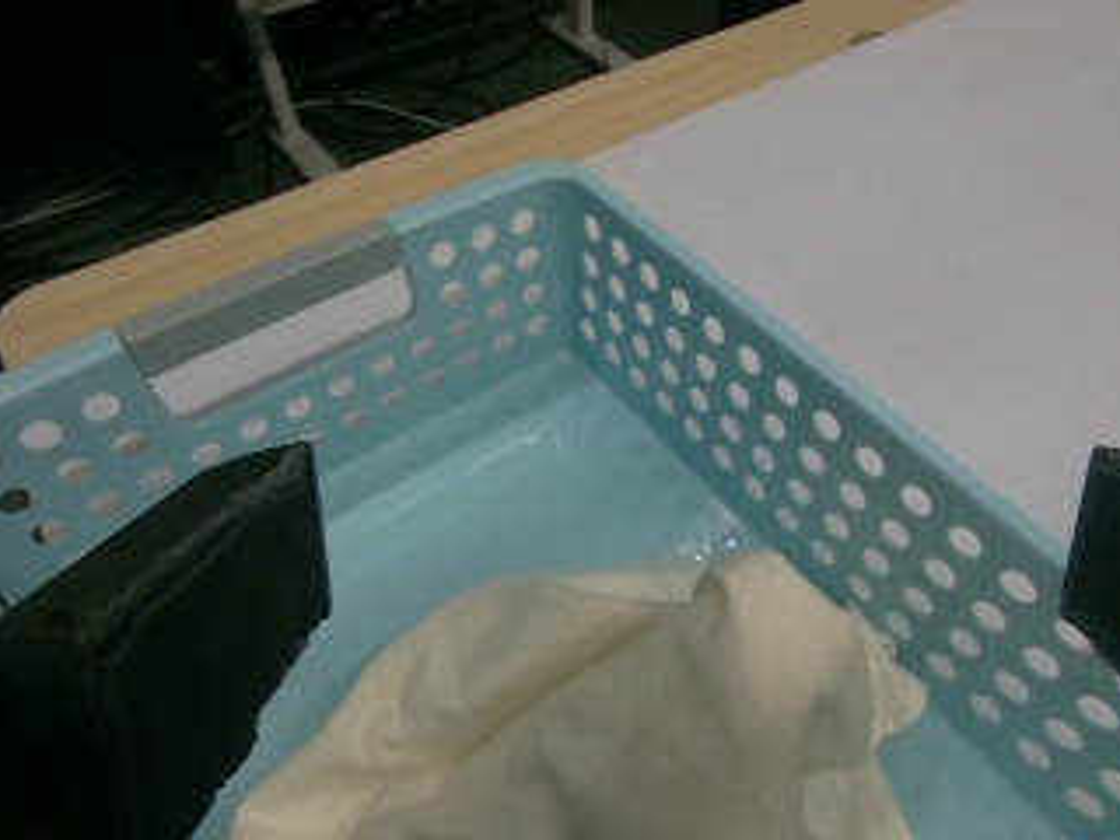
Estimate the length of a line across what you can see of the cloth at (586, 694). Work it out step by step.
True span ≈ 14.9 cm
Edges: (348, 694), (922, 694)
Apparent span = 922 − 348 = 574 px
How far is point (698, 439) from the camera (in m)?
0.26
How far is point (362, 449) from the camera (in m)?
0.27
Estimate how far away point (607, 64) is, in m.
1.78
